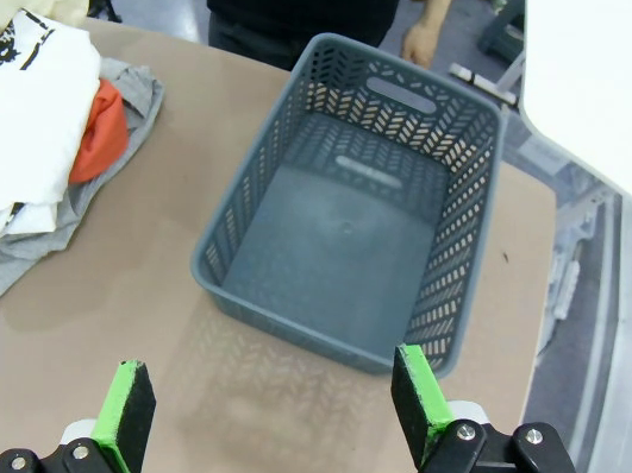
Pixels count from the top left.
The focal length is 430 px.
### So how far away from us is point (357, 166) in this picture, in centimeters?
51.4 centimetres.

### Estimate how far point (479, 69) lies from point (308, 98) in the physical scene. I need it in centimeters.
174.7 centimetres.

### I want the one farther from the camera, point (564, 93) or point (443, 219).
Point (564, 93).

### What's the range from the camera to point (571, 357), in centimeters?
145.8 centimetres.

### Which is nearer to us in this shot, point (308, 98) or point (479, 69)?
Point (308, 98).

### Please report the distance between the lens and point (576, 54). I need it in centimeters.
74.3 centimetres.

